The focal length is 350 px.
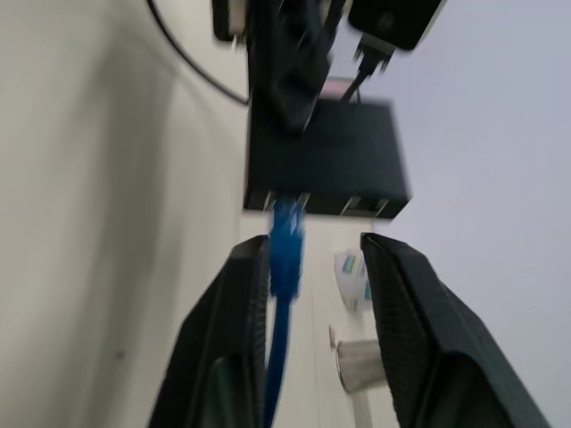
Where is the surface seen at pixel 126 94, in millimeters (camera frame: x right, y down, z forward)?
(-102, -79, 229)

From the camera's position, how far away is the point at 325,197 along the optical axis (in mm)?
120

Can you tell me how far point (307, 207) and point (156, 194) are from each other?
0.134 m

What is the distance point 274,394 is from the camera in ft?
0.299

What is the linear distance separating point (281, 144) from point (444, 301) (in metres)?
0.076

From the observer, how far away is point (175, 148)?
0.258 metres

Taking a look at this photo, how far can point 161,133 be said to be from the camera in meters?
0.250

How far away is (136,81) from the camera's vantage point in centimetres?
24.2

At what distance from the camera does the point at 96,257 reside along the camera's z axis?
168 millimetres

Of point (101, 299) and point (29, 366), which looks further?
point (101, 299)

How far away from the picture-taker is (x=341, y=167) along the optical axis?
0.122 m

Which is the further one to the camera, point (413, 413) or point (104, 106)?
point (104, 106)

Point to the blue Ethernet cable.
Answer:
(284,285)

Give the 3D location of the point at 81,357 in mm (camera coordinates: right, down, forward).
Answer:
(-83, 60, 146)

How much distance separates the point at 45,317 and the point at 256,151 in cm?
10.7

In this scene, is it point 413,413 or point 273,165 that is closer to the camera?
point 413,413

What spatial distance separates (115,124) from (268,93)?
134 millimetres

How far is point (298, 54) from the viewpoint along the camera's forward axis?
123mm
